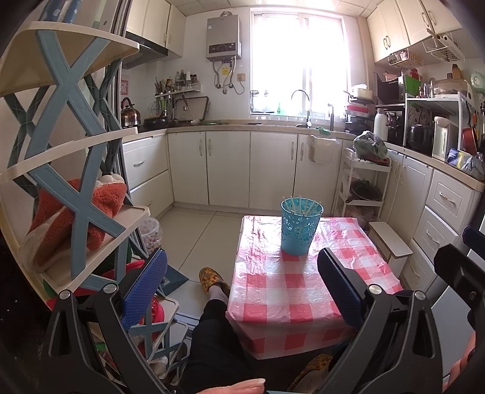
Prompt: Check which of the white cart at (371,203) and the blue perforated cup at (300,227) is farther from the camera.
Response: the white cart

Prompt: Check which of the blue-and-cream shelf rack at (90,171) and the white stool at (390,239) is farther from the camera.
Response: the white stool

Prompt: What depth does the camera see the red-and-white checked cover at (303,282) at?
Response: about 18.7 in

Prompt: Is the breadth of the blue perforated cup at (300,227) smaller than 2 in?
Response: no

